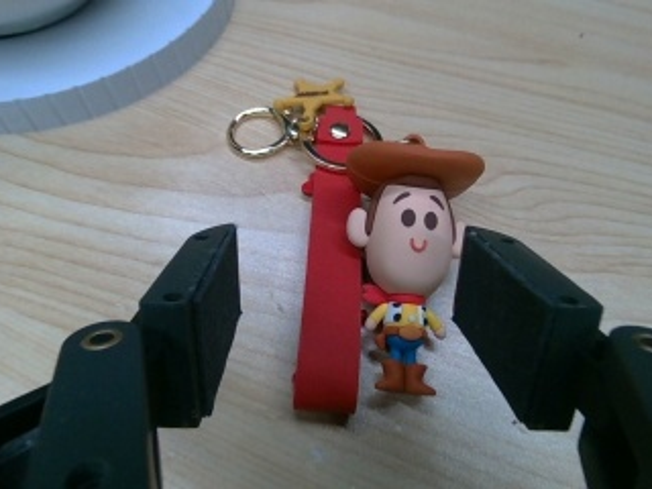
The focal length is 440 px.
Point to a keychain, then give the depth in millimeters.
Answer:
(398,265), 122 millimeters

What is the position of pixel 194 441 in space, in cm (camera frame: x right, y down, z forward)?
(-3.5, 5.2, 11.5)

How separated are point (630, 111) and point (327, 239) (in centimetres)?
14.0

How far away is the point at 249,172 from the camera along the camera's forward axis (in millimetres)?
159

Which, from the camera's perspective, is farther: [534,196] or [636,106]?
[636,106]

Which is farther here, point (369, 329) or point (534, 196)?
point (534, 196)

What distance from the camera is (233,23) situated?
7.85 inches

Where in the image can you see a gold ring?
[253,131]

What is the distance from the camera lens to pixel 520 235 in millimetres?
150

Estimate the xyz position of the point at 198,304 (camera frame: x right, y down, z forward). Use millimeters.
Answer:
(-20, 10, 70)

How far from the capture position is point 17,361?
0.404 ft

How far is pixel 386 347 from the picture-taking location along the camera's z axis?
4.82 inches

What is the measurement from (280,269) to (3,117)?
0.119 meters

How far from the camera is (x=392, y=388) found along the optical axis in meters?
0.117

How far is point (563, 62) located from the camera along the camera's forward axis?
19.3 cm

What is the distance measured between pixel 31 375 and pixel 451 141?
0.519 ft

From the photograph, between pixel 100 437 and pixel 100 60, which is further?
pixel 100 60

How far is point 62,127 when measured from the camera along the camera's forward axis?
0.544 feet

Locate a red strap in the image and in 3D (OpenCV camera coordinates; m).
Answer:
(327, 306), at (0.000, 0.017, 0.121)

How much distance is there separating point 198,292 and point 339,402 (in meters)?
0.057
